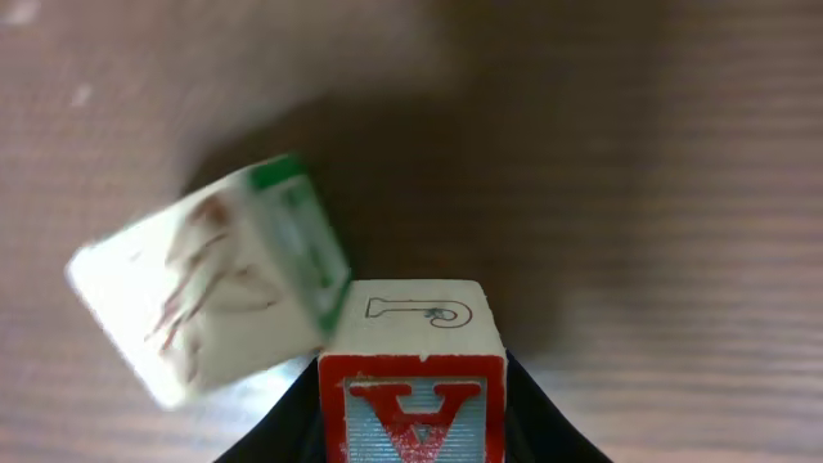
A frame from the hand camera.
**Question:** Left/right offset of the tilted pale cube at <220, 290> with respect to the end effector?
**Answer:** Roughly 2.8 cm to the left for the tilted pale cube at <220, 290>.

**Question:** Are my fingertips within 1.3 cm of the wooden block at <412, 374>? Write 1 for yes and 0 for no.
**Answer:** 0

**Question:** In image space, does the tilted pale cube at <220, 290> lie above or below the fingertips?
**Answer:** In the photo, the tilted pale cube at <220, 290> is above the fingertips.

